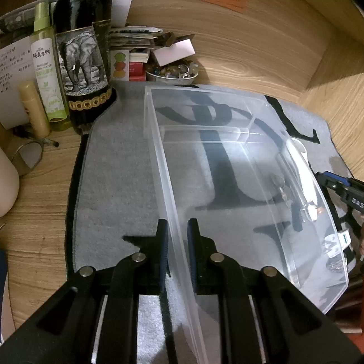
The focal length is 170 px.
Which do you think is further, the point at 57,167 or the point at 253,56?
the point at 253,56

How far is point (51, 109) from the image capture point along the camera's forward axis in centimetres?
18.8

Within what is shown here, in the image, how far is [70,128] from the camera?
228mm

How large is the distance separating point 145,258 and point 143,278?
11 millimetres

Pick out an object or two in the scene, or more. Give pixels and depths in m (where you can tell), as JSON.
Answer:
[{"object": "grey mat", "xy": [110, 196], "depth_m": 0.175}, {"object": "wine bottle", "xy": [83, 72], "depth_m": 0.142}, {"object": "clear plastic bin", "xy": [234, 92]}, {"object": "white charger plug", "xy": [344, 241]}, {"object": "green spray bottle", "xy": [47, 78]}]

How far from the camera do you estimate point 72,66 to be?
12.9 centimetres

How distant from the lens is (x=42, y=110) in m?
0.18

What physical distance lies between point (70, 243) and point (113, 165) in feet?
0.34

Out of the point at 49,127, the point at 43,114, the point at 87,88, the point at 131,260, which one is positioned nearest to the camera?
the point at 131,260

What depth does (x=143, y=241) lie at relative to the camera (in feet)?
0.52

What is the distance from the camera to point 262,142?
225 mm

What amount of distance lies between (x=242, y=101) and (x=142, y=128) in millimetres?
142

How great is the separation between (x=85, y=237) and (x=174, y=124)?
0.556 feet

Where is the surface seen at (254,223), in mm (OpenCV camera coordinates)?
(87, 50, 190)

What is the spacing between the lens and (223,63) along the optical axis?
0.34 meters

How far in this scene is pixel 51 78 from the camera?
0.490 ft

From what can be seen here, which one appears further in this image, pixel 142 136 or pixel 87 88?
pixel 142 136

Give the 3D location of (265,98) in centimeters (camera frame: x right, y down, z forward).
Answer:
(21.9, -21.9, 37.6)
